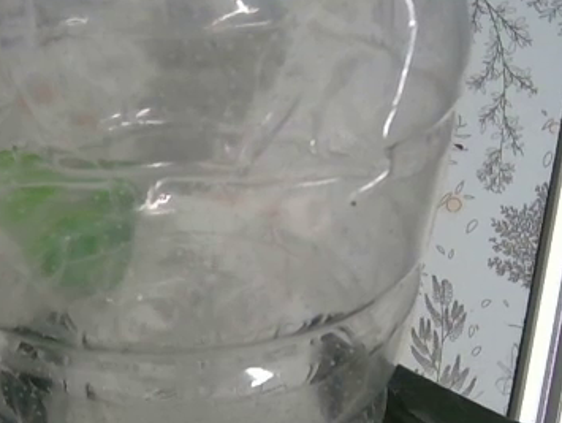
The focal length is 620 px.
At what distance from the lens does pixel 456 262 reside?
13.33 inches

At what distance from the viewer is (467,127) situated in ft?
1.142

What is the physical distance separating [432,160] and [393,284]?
0.069 m

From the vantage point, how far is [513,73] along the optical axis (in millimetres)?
351

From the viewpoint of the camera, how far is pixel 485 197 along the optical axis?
1.124 ft

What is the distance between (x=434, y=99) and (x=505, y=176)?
0.056 m

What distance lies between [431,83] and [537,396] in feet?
0.566

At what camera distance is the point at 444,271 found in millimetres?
338

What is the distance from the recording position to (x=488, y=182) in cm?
34.4

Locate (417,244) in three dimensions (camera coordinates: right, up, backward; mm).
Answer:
(71, -18, -343)

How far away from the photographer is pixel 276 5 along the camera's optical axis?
0.408 meters

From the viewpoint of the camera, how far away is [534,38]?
0.353 metres

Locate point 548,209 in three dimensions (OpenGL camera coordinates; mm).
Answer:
(135, 0, -341)

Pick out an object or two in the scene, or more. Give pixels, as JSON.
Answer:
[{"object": "clear bottle", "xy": [176, 187]}]

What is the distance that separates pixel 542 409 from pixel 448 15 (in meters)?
0.212
